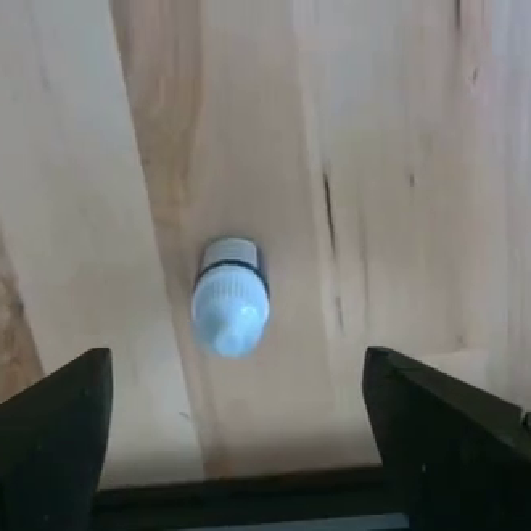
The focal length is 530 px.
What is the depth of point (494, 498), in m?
0.072
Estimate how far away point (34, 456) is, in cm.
6.6
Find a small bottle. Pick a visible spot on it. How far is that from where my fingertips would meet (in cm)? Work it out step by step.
Where the fingertips would meet: at (251, 379), depth ≈ 10.9 cm
Small bottle: at (229, 296), depth ≈ 11.2 cm
Forward = object depth − fingertip depth = 11.2 − 10.9 = 0.3 cm
Right of the fingertips ≈ -0.4 cm
Down from the fingertips ≈ -1.7 cm
Total distance = √(forward² + right² + down²) = √(0.3² + (-0.4)² + (-1.7)²) = 1.8 cm
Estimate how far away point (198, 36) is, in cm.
12.7
